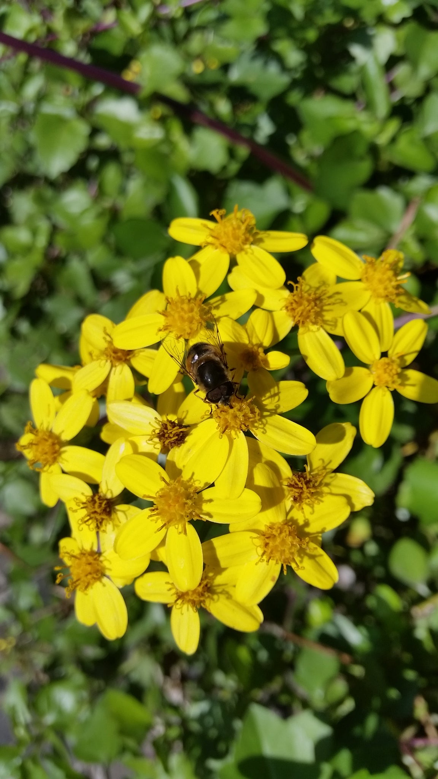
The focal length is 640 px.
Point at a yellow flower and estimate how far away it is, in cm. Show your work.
Pixel: (174, 515)
Edge pixels: (116, 473), (227, 523)
Size in the image = sqrt((227 - 116)^2 + (523 - 473)^2) = 122 px
True size ≈ 2.0 cm
Depth = focal length * true size / size in the image = 640 * 2.0 / 122 = 10.5 cm
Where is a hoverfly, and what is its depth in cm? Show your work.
Pixel: (206, 364)
Edge pixels: (169, 336), (229, 403)
Size in the image = sqrt((229 - 169)^2 + (403 - 336)^2) = 90 px
True size ≈ 1.5 cm
Depth = focal length * true size / size in the image = 640 * 1.5 / 90 = 10.7 cm
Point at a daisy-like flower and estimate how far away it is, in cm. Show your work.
Pixel: (176, 316)
Edge pixels: (132, 363), (216, 277)
Size in the image = sqrt((216 - 132)^2 + (363 - 277)^2) = 120 px
True size ≈ 2.1 cm
Depth = focal length * true size / size in the image = 640 * 2.1 / 120 = 11.2 cm
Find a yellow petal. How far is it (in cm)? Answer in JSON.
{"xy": [184, 556], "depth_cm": 10.1}
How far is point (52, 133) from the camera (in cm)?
14.3
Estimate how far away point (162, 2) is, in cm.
13.5
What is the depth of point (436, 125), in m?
0.128
